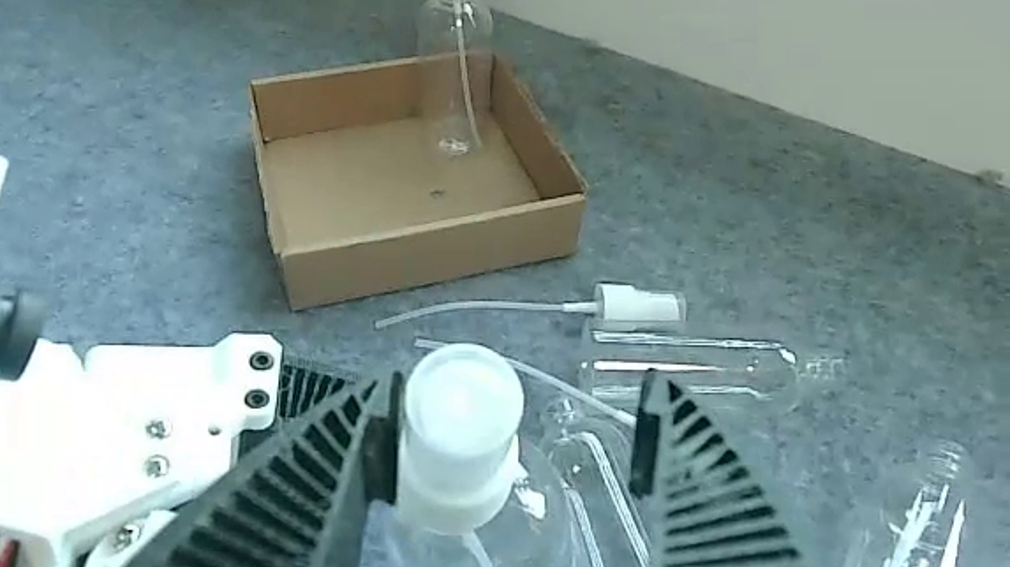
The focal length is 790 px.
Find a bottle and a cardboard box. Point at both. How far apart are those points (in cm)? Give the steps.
Bottle: at (453, 23), depth ≈ 43.0 cm
Cardboard box: at (374, 213), depth ≈ 44.7 cm
Gap across the image ≈ 11.2 cm
Depth gap = 44.7 − 43.0 = 1.7 cm
Distance = √(gap across the image² + depth gap²) = √(11.2² + 1.7²) = 11.3 cm
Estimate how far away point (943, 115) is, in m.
0.471
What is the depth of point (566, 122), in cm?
51.4
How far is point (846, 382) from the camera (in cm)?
36.9
